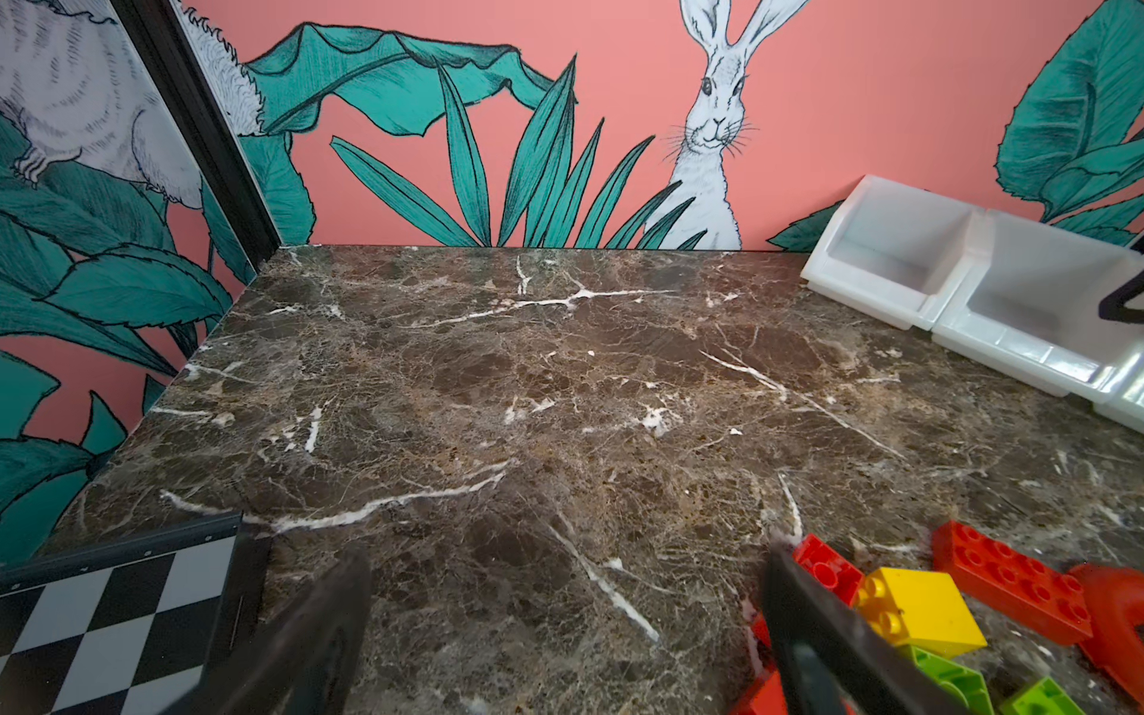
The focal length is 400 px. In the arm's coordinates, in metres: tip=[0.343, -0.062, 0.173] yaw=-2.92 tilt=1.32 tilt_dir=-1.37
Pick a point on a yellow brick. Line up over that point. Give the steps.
Yellow brick: at (915, 609)
Spot straight below the gripper: (543, 710)
Error right in the picture ≈ 0.194 m
Error up in the picture ≈ 0.034 m
Picture right, in the arm's axes = (cos(yaw), sin(yaw)) = (cos(-2.92), sin(-2.92)) = (-0.976, -0.220)
Picture up, in the arm's axes = (-sin(yaw), cos(yaw)) = (0.220, -0.976)
Move = error right × picture right + error up × picture up = 0.194 × (-0.976, -0.220) + 0.034 × (0.220, -0.976) = (-0.182, -0.076) m
Goal = tip + move = (0.343, -0.062) + (-0.182, -0.076) = (0.161, -0.138) m
Length of the move = √((-0.182)² + (-0.076)²) = 0.197 m
Lined up before moving (within 0.02 m)? 0.197 ≥ 0.02, so no
